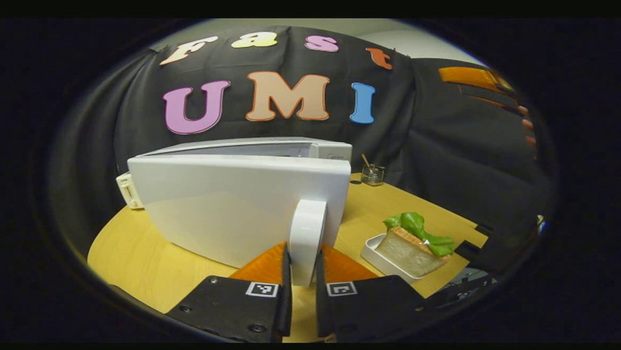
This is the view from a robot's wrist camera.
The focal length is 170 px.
Q: how far away is pixel (370,204) from the camera in this shot
1) 53.9 centimeters
2) 27.1 centimeters
3) 213.0 centimeters
4) 107.2 centimeters
A: 1)
Q: How far does the camera sit from pixel (161,188)?
1) 7.0 centimeters
2) 14.9 centimeters
A: 2)
Q: Give the depth of pixel (198,227) relative to the camera.
1) 17.4 centimeters
2) 7.6 centimeters
3) 26.2 centimeters
4) 11.5 centimeters
A: 1)
Q: How far away does pixel (404,210) sit from the point where this was shot?
1) 50.6 centimeters
2) 71.4 centimeters
A: 1)
Q: From this vantage point, how far off is pixel (403,289)?
1) 44.2 centimeters
2) 11.7 centimeters
3) 6.0 centimeters
4) 22.7 centimeters
A: 3)
